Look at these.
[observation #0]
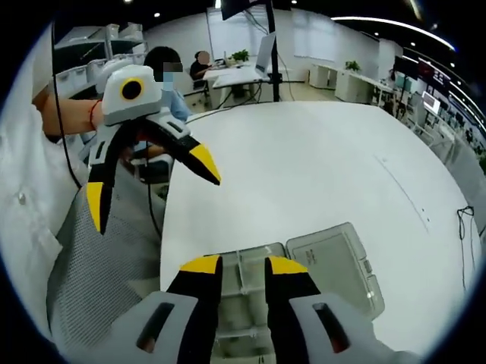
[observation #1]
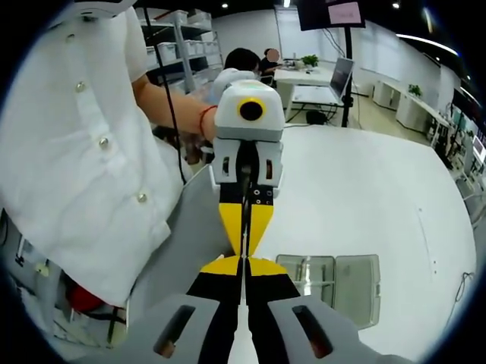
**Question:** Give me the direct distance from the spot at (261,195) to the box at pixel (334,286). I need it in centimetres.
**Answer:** 23.4cm

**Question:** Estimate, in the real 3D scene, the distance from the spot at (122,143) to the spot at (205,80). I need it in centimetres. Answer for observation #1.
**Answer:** 259.3cm

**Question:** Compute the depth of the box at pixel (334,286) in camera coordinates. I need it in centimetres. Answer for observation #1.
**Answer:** 21.2cm

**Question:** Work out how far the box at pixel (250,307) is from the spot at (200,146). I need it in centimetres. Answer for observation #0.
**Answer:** 21.7cm

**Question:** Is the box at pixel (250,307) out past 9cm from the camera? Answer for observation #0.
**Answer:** yes

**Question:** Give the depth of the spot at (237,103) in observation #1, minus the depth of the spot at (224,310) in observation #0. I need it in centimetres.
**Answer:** -2.8cm

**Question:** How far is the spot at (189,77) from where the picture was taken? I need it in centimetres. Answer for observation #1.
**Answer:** 156.4cm

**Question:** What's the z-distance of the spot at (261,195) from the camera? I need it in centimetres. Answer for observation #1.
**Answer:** 15.3cm

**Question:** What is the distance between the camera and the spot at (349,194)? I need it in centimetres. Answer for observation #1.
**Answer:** 38.9cm

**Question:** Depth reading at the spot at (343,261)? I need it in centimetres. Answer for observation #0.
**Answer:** 17.5cm

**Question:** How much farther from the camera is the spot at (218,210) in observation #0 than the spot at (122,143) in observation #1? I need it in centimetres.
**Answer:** 13.5cm

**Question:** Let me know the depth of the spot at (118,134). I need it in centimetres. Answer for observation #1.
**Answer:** 14.9cm

